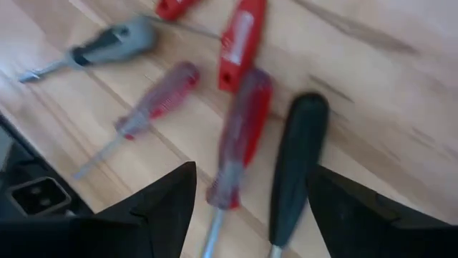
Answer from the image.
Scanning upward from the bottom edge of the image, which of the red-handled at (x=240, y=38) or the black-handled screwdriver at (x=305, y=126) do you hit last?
The red-handled.
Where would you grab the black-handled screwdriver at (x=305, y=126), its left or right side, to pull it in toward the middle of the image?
Left.
